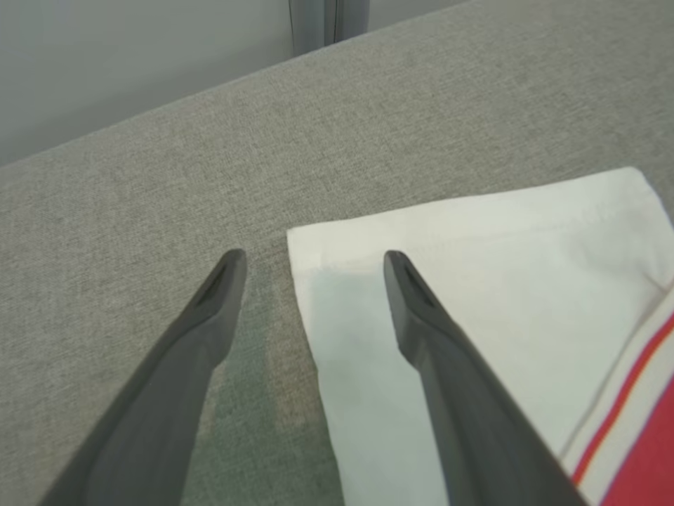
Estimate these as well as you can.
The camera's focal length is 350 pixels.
Query: Locate a white sleeve with one point. If it isn't there, say "null".
Result: column 487, row 280
